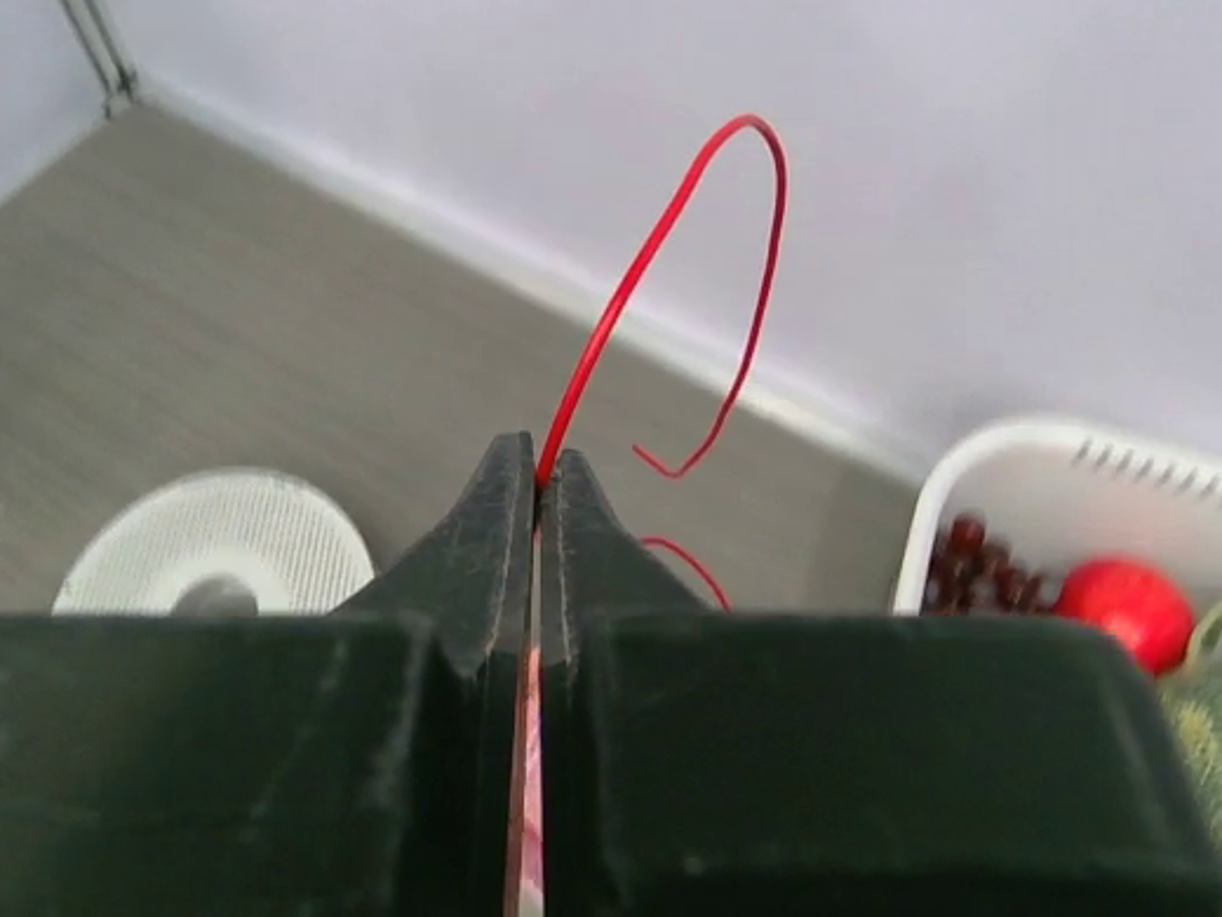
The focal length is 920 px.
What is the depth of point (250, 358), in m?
0.738
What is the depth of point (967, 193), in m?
0.515
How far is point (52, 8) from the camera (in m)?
0.860
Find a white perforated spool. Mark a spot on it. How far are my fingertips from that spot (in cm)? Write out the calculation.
Where the fingertips would meet: at (538, 463), depth ~ 14.9 cm
White perforated spool: at (262, 530), depth ~ 58.8 cm
Ahead = object depth - fingertip depth = 58.8 - 14.9 = 43.9 cm
Right of the fingertips ~ -18.5 cm
Down from the fingertips ~ 9.6 cm
Total distance = sqrt(ahead**2 + right**2 + down**2) = sqrt(43.9**2 + (-18.5)**2 + 9.6**2) = 48.6 cm
